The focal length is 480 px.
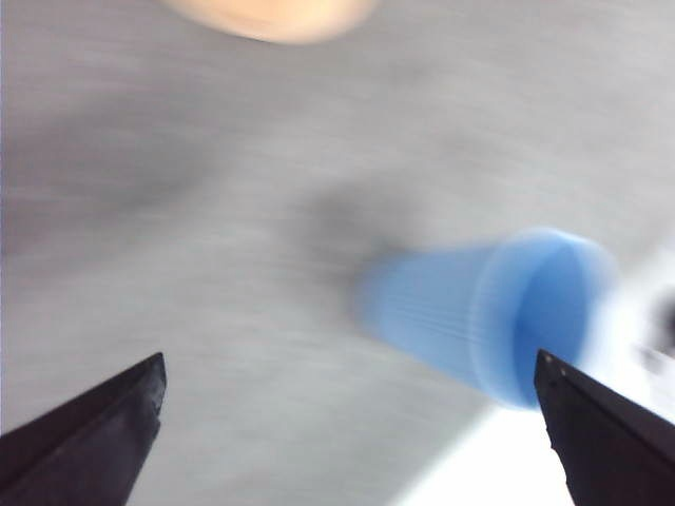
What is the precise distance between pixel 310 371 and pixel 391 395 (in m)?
0.062

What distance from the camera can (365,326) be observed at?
293 millimetres

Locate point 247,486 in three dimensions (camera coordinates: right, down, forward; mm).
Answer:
(-55, 123, 253)

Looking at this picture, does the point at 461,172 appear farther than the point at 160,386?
Yes

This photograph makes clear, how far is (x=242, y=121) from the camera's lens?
9.87 inches

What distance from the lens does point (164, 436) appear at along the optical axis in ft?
0.358

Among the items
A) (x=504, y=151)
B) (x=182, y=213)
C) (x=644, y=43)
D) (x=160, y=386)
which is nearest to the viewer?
(x=160, y=386)

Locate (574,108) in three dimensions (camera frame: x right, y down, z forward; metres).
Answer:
(0.186, -0.121, 0.402)

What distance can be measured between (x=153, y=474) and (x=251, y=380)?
0.061 m

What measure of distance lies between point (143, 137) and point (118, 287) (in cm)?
7.0

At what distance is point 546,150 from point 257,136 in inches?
9.59

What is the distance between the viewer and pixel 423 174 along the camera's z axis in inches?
12.50

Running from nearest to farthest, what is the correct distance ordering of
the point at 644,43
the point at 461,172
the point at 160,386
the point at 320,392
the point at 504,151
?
the point at 160,386 → the point at 320,392 → the point at 461,172 → the point at 504,151 → the point at 644,43

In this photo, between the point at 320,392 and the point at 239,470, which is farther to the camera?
the point at 320,392

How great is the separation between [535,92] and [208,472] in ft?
1.137

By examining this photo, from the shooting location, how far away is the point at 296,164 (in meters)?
0.268

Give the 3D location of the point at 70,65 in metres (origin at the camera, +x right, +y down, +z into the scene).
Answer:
(-0.122, -0.081, 0.209)

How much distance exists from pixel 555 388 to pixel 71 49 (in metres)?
0.229

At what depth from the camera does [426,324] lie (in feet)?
0.773

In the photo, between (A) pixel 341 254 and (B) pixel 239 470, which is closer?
(B) pixel 239 470

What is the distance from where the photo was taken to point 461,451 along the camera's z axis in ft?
1.103

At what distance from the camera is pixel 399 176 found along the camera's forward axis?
1.008ft

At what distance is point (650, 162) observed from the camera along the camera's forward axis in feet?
1.536
